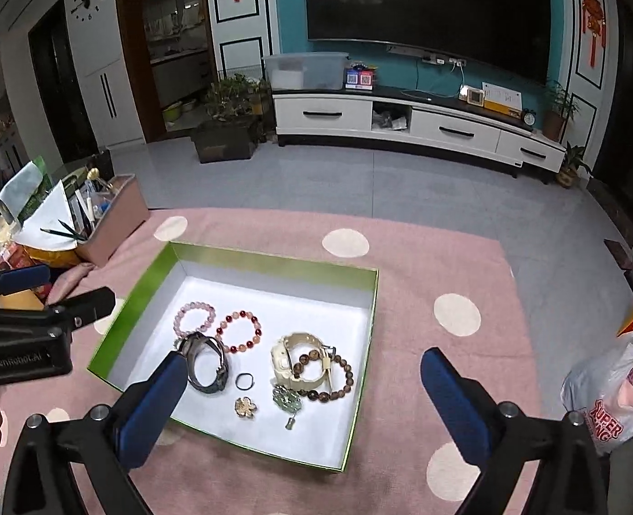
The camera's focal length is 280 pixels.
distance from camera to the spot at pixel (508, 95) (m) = 1.4
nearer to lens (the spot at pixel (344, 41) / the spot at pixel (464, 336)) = spot at pixel (464, 336)
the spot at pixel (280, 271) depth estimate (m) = 0.3
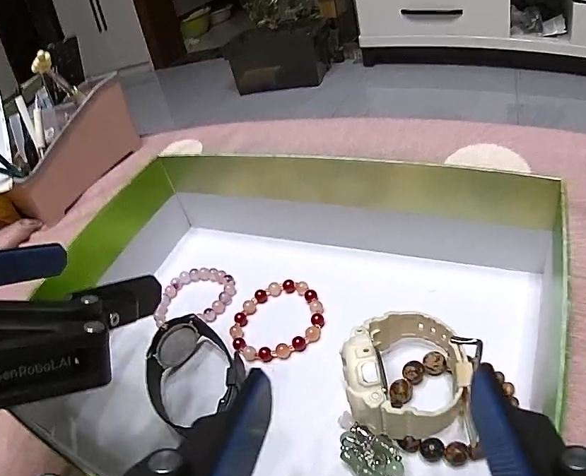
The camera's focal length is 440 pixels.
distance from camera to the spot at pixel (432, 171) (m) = 0.2
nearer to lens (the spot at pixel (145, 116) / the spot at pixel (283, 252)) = spot at pixel (283, 252)
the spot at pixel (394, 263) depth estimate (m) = 0.3
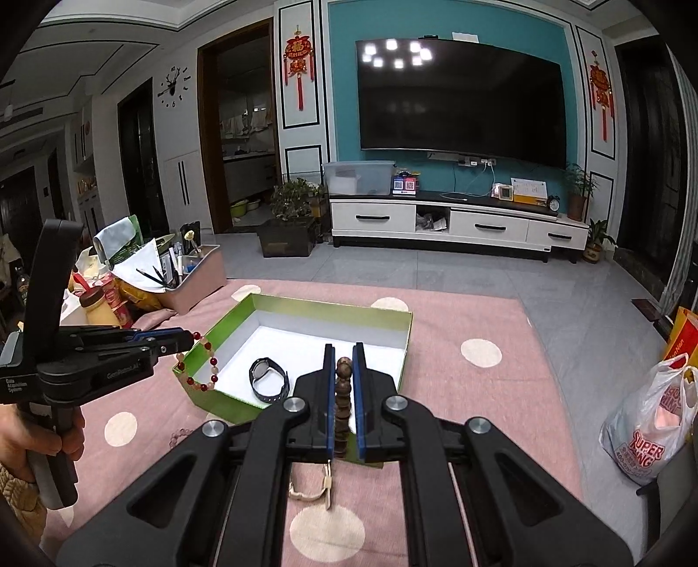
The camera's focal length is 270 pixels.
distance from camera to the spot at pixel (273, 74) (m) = 1.7
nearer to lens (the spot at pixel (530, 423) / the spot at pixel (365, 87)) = spot at pixel (530, 423)
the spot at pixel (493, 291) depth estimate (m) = 1.4
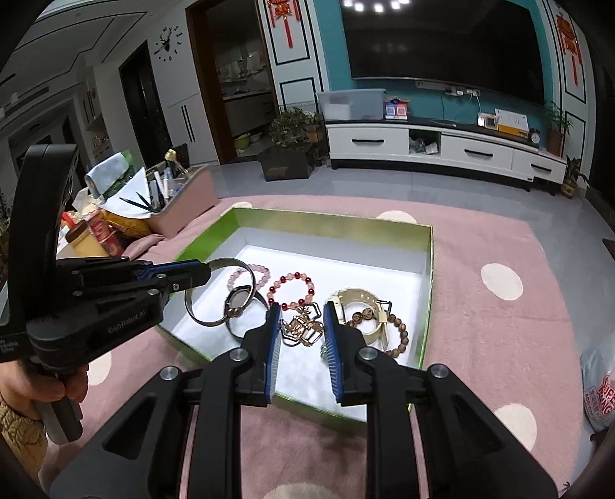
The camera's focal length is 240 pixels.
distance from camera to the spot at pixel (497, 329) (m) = 0.2
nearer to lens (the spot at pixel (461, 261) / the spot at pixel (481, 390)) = spot at pixel (481, 390)
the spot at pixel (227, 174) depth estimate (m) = 2.2
